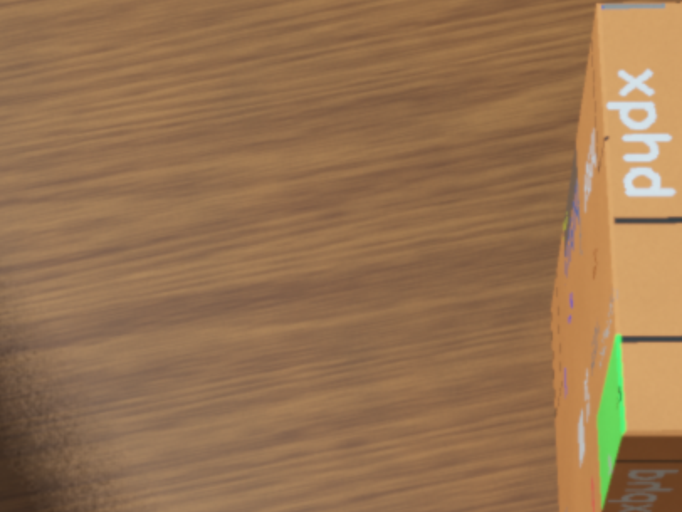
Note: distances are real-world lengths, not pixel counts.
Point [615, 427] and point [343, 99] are 226 millimeters apart.
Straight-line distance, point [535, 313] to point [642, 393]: 187 millimeters.
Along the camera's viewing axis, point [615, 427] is 411 millimeters out.
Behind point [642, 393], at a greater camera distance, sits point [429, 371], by 180 millimeters.
